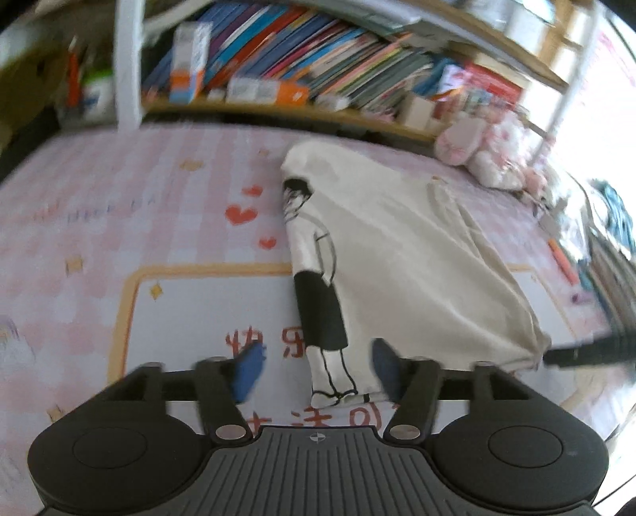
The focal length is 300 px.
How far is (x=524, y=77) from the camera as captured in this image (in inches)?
19.09

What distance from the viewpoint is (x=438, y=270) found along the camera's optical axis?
296 millimetres

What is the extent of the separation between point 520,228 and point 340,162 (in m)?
0.37

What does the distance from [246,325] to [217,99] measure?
421 millimetres

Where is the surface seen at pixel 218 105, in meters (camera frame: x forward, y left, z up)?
(0.435, 0.176, 0.283)

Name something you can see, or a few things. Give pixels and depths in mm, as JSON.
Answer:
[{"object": "shirt", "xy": [398, 254], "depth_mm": 296}, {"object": "mat", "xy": [179, 222], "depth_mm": 255}]

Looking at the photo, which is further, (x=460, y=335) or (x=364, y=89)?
(x=364, y=89)

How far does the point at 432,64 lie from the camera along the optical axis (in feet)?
1.63

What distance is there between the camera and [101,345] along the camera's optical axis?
6.11 inches

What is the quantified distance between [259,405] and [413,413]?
0.410 feet

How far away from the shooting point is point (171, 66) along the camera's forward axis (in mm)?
380

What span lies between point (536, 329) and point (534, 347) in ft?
0.07

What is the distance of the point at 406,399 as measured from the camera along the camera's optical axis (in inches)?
2.78

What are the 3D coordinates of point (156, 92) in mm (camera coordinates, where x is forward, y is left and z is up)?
(390, 286, 310)

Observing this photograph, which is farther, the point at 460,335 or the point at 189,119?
the point at 189,119

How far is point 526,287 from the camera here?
1.067ft

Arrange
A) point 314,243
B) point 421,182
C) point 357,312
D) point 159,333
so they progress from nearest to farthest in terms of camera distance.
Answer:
point 159,333 → point 357,312 → point 314,243 → point 421,182

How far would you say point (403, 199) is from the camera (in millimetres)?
378
